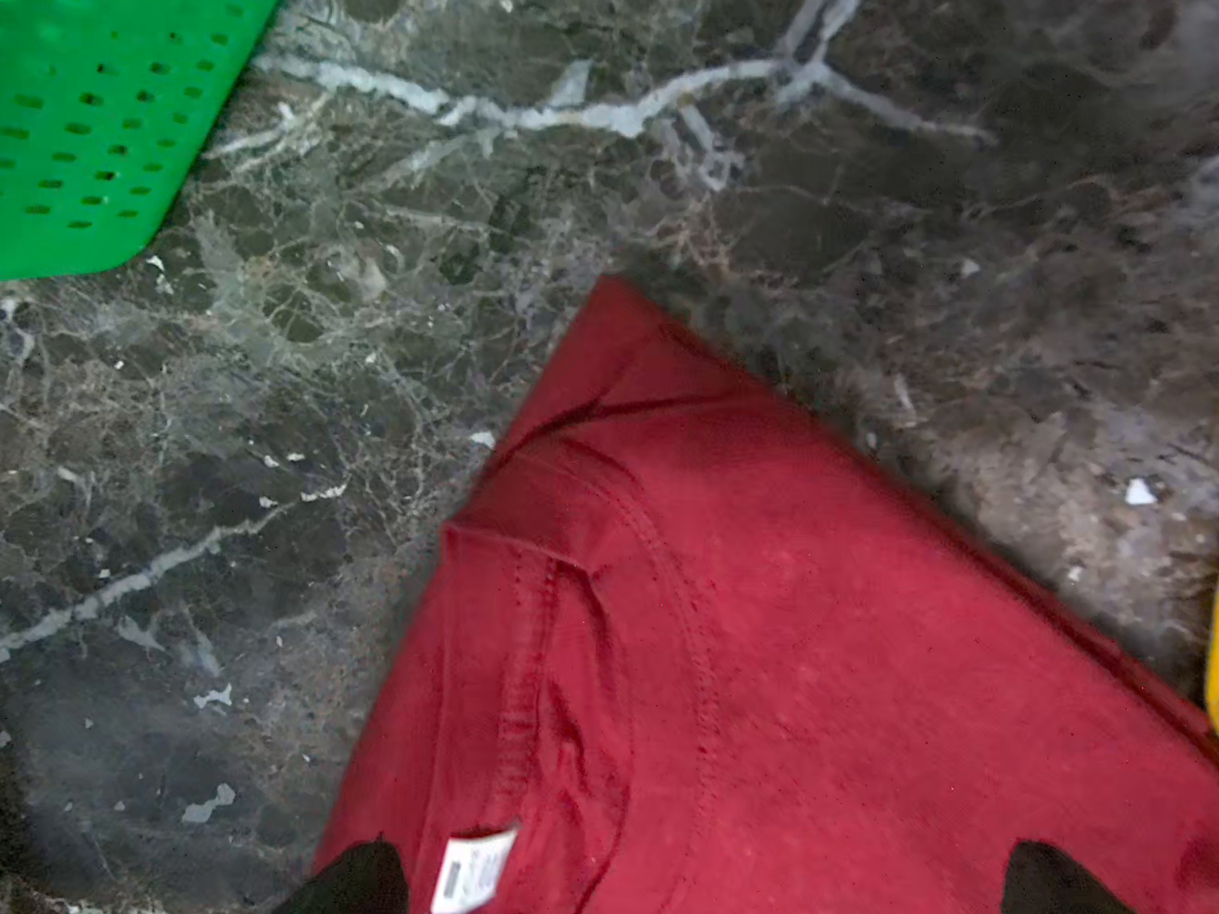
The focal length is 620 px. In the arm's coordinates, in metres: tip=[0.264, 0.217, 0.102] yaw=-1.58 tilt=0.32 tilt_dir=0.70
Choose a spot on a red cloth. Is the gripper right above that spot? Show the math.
Red cloth: at (768, 707)
Spot straight below the gripper: (756, 650)
Gap right in the image ≈ 0.003 m
Gap up in the image ≈ -0.015 m
Image right, in the arm's axes = (cos(yaw), sin(yaw)) = (cos(-1.58), sin(-1.58)) = (-0.009, -1.000)
Image up, in the arm's axes = (-sin(yaw), cos(yaw)) = (1.000, -0.009)
Move = gap right · image right + gap up · image up = 0.003 · (-0.009, -1.000) + (-0.015) · (1.000, -0.009) = (-0.015, -0.003) m
Target = tip + move = (0.264, 0.217) + (-0.015, -0.003) = (0.249, 0.214) m
Length of the move = √((-0.015)² + (-0.003)²) = 0.015 m
Lined up (within 0.02 m)? 0.015 < 0.02, so yes
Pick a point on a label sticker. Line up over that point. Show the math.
Label sticker: at (472, 869)
Spot straight below the gripper: (756, 650)
Gap right in the image ≈ -0.075 m
Gap up in the image ≈ -0.059 m
Image right, in the arm's axes = (cos(yaw), sin(yaw)) = (cos(-1.58), sin(-1.58)) = (-0.009, -1.000)
Image up, in the arm's axes = (-sin(yaw), cos(yaw)) = (1.000, -0.009)
Move = gap right · image right + gap up · image up = -0.075 · (-0.009, -1.000) + (-0.059) · (1.000, -0.009) = (-0.058, 0.076) m
Target = tip + move = (0.264, 0.217) + (-0.058, 0.076) = (0.206, 0.293) m
Length of the move = √((-0.058)² + 0.076²) = 0.096 m
Lined up before the move (within 0.02 m)? 0.096 ≥ 0.02, so no
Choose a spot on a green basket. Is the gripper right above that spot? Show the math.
Green basket: at (28, 75)
Spot straight below the gripper: (756, 650)
Gap right in the image ≈ -0.146 m
Gap up in the image ≈ 0.123 m
Image right, in the arm's axes = (cos(yaw), sin(yaw)) = (cos(-1.58), sin(-1.58)) = (-0.009, -1.000)
Image up, in the arm's axes = (-sin(yaw), cos(yaw)) = (1.000, -0.009)
Move = gap right · image right + gap up · image up = -0.146 · (-0.009, -1.000) + 0.123 · (1.000, -0.009) = (0.124, 0.145) m
Target = tip + move = (0.264, 0.217) + (0.124, 0.145) = (0.388, 0.362) m
Length of the move = √(0.124² + 0.145²) = 0.191 m
Lined up (within 0.02 m)? 0.191 ≥ 0.02, so no
